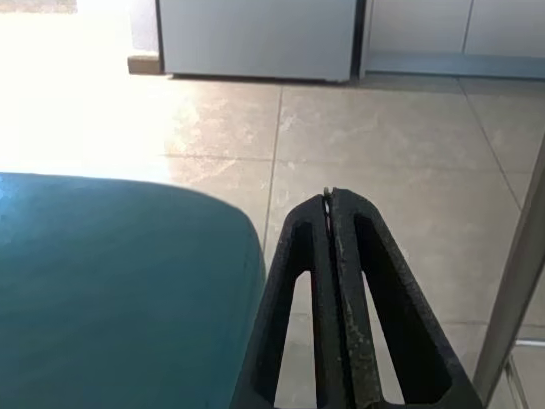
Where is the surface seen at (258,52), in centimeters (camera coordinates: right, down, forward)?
(-4.8, -52.3, 225.6)

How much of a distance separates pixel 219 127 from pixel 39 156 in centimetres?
51.5

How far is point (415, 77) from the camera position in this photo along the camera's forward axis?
2294 millimetres

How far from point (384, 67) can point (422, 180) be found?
0.717m

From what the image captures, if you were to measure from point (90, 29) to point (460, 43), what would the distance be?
56.46 inches

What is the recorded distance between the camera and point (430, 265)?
55.08 inches

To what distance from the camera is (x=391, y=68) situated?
2288mm

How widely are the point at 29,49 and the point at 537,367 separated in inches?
81.19

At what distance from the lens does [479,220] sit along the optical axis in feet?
5.112

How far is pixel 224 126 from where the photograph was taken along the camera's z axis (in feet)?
6.336

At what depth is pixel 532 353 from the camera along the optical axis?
1.180 meters

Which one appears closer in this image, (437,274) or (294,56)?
(437,274)

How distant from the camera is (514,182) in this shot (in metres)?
1.695

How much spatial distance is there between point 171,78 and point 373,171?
2.819 ft

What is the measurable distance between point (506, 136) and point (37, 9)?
80.06 inches

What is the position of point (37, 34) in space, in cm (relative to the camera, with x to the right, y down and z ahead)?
(-91.5, -66.0, 254.8)

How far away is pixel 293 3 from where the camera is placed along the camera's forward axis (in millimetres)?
2151

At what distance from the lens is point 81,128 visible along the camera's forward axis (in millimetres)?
1879

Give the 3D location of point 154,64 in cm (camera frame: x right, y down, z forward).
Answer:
(-42.0, -49.7, 232.7)

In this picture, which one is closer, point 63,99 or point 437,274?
point 437,274
